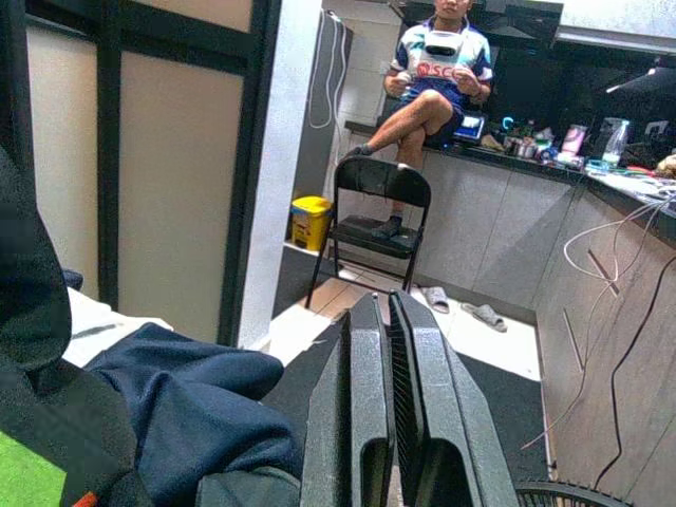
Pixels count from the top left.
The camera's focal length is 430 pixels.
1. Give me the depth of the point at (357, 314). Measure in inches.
3.6 inches
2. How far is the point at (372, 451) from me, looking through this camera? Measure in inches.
2.6 inches
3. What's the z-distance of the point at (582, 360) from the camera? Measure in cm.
117.4 centimetres
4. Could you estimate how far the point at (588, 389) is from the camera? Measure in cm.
107.0 centimetres
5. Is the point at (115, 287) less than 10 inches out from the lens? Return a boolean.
false
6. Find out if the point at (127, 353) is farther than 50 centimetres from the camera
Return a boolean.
false
